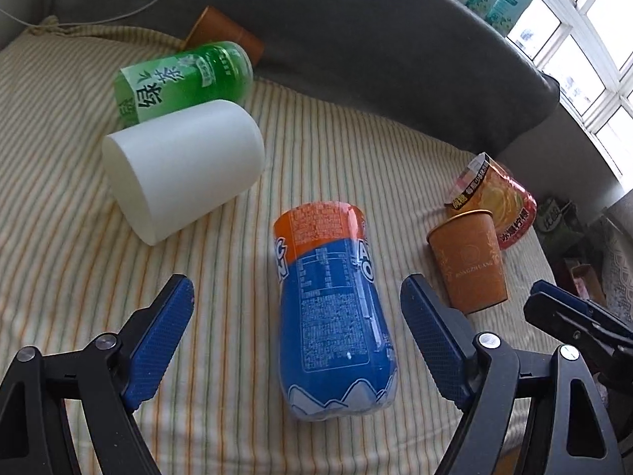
Which has the larger distance to the camera, the grey backrest at (x=352, y=10) or the green bottle at (x=182, y=81)?
the grey backrest

Which is closer to where the photo was taken from, the blue-orange bottle at (x=333, y=317) or the orange paper cup at (x=469, y=261)?
the blue-orange bottle

The blue-orange bottle at (x=333, y=317) width? I need it in centimetres.
5.5 cm

